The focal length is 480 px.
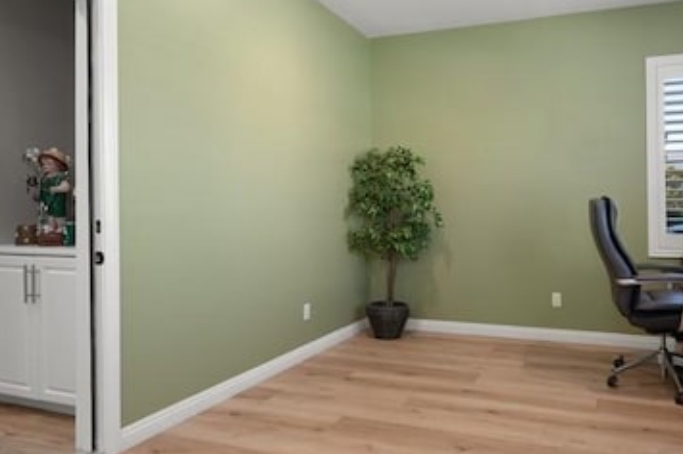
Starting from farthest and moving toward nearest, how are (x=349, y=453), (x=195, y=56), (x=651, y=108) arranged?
1. (x=651, y=108)
2. (x=195, y=56)
3. (x=349, y=453)

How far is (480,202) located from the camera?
13.8 ft

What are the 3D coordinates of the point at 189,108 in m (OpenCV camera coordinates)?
(-0.80, -0.66, 2.83)

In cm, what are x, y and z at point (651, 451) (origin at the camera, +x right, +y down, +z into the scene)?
(145, 104, 205)

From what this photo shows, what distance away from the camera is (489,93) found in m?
4.12

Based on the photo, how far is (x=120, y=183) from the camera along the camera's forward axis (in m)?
2.48

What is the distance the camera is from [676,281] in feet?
8.27

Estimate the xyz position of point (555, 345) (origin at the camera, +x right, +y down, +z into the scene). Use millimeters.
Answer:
(1800, 983, 3787)

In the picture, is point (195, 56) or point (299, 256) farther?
point (299, 256)

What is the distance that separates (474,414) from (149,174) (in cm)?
214

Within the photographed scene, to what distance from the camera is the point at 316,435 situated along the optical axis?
2534 millimetres

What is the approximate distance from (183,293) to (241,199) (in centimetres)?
70

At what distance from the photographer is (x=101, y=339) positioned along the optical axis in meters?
2.43

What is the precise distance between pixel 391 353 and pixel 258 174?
68.6 inches

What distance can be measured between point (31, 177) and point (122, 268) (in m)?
1.37

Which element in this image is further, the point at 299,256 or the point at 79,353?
the point at 299,256

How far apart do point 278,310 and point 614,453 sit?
2.28 m

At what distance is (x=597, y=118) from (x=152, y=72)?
3.26 metres

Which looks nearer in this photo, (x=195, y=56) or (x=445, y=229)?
(x=195, y=56)

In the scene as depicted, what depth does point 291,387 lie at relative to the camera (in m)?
3.25

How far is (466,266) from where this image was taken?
14.0 feet

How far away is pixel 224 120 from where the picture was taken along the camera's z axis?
306 cm

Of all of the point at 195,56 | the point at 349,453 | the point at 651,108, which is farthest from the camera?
the point at 651,108
